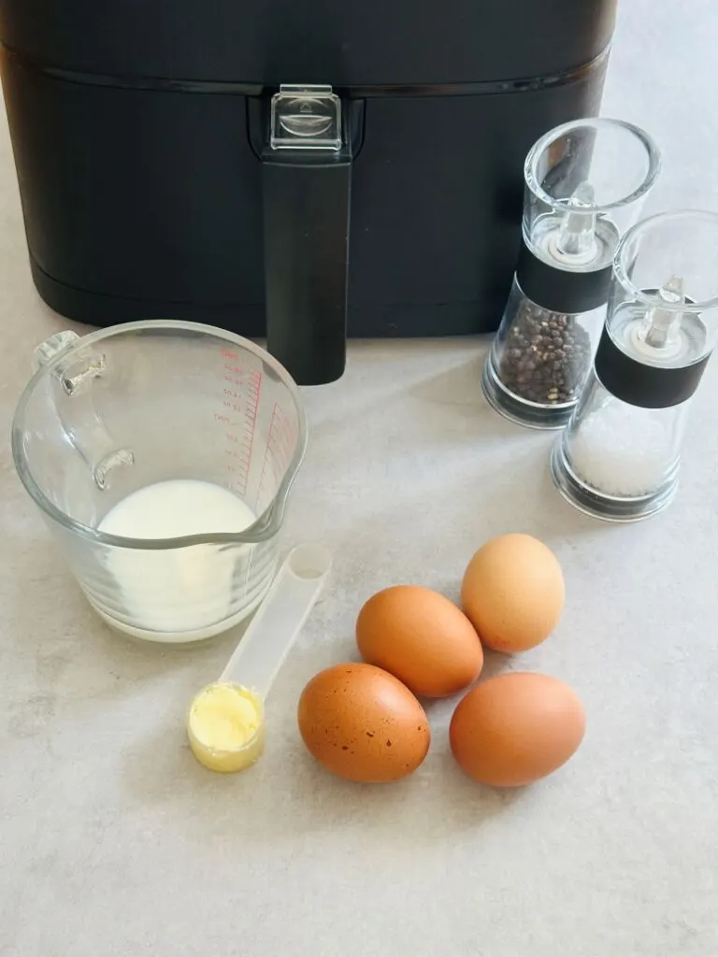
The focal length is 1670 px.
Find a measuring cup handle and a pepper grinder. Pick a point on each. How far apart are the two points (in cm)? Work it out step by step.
Measuring cup handle: pixel (80, 402), depth ≈ 73.8 cm
Pepper grinder: pixel (565, 265), depth ≈ 75.2 cm
Gap across the image ≈ 22.4 cm
Depth gap = 75.2 − 73.8 = 1.4 cm
Total distance = √(gap across the image² + depth gap²) = √(22.4² + 1.4²) = 22.4 cm
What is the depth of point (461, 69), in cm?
71.5
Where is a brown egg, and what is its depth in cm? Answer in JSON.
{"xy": [363, 723], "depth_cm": 65.6}
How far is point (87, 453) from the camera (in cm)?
74.7
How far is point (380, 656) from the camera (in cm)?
68.8
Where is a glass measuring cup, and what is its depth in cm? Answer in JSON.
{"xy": [148, 443], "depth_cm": 76.5}
